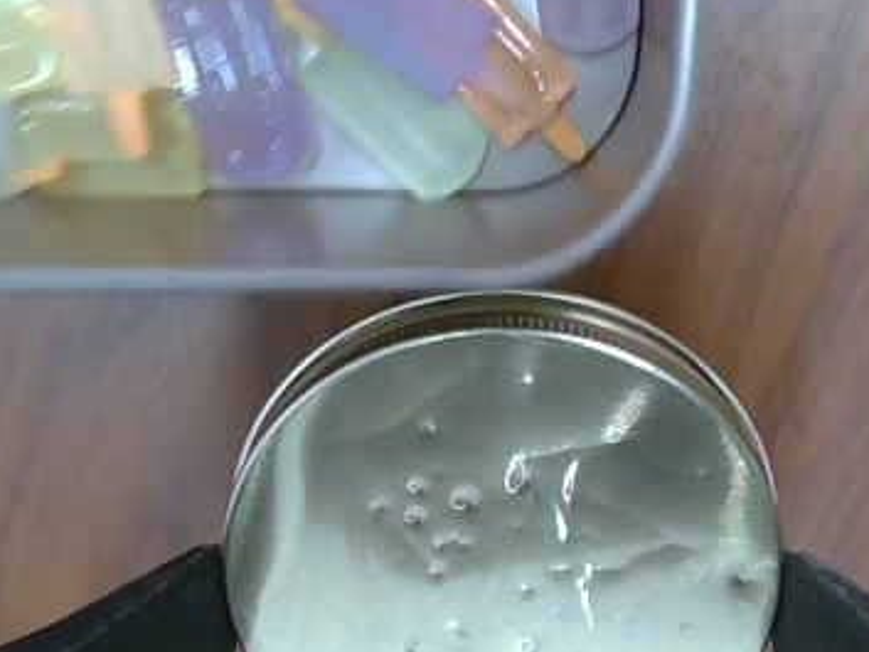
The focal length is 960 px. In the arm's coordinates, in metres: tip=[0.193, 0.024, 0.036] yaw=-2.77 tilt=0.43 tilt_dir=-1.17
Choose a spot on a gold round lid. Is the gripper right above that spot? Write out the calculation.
Gold round lid: at (505, 547)
Spot straight below the gripper: (504, 572)
Offset right in the picture ≈ 0.002 m
Offset up in the picture ≈ 0.015 m
Picture right, in the arm's axes = (cos(yaw), sin(yaw)) = (cos(-2.77), sin(-2.77)) = (-0.932, -0.363)
Picture up, in the arm's axes = (-sin(yaw), cos(yaw)) = (0.363, -0.932)
Move = offset right × picture right + offset up × picture up = 0.002 × (-0.932, -0.363) + 0.015 × (0.363, -0.932) = (0.004, -0.015) m
New position = tip + move = (0.193, 0.024) + (0.004, -0.015) = (0.197, 0.009) m
Distance to move = √(0.004² + (-0.015)²) = 0.016 m
Lined up (within 0.02 m)? 0.016 < 0.02, so yes
